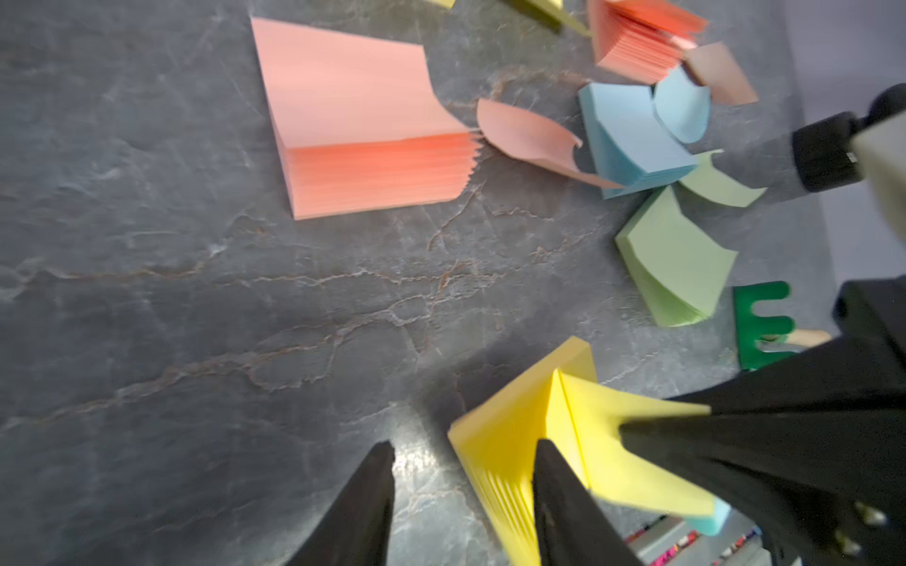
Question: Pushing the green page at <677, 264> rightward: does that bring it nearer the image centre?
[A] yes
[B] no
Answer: [B]

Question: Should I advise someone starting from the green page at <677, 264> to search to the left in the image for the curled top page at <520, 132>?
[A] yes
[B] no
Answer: [A]

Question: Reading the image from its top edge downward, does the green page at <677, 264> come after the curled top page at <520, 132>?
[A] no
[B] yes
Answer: [B]

